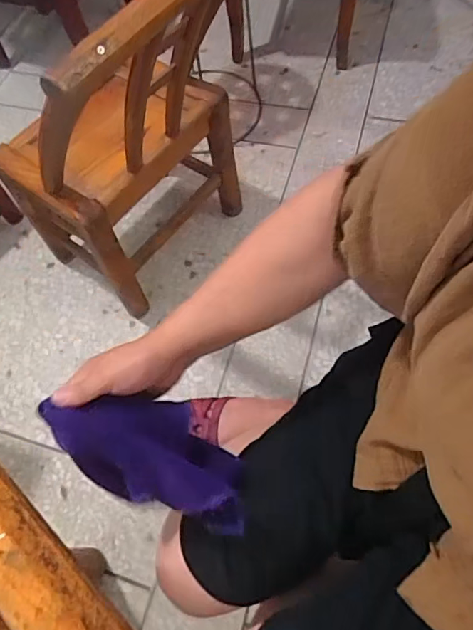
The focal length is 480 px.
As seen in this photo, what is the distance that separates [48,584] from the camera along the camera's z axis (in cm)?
22.8

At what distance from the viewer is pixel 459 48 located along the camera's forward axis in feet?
4.33

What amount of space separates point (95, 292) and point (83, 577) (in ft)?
3.16

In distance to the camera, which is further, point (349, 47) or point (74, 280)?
point (349, 47)

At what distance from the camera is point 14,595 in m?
0.23

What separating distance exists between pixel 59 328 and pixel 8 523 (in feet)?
3.01

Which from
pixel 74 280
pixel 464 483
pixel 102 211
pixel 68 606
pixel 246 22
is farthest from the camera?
pixel 246 22

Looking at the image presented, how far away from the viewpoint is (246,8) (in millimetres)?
1443

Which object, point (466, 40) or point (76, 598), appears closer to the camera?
point (76, 598)

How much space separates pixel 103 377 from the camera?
44.3 centimetres

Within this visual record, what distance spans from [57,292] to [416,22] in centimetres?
129.5

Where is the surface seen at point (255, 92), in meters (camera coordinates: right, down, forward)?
(0.055, -0.664, 1.377)

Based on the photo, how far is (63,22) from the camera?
55.52 inches

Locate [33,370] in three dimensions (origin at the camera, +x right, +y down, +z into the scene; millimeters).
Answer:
(-450, 119, 1073)

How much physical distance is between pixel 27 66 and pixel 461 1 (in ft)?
4.64

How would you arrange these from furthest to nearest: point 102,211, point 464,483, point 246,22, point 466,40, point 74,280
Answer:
1. point 246,22
2. point 466,40
3. point 74,280
4. point 102,211
5. point 464,483

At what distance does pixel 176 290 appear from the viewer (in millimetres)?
1132

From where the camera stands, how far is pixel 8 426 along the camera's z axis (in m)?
1.02

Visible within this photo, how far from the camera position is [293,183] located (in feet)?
4.07

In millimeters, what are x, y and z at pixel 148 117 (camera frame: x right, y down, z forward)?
(-172, -385, 902)

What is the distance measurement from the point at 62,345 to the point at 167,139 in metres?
0.53

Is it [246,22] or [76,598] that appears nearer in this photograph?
[76,598]

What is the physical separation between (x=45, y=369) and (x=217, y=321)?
0.76m
